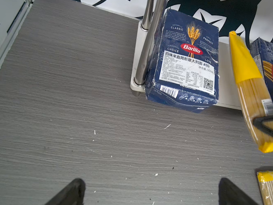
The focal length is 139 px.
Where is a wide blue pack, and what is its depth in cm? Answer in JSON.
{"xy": [184, 61], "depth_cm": 28.9}
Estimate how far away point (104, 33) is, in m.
0.434
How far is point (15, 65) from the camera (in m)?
0.344
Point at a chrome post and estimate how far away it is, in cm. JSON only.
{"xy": [147, 42], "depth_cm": 21.1}
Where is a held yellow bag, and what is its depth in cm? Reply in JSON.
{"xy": [253, 91], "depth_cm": 29.9}
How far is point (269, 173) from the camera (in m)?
0.382
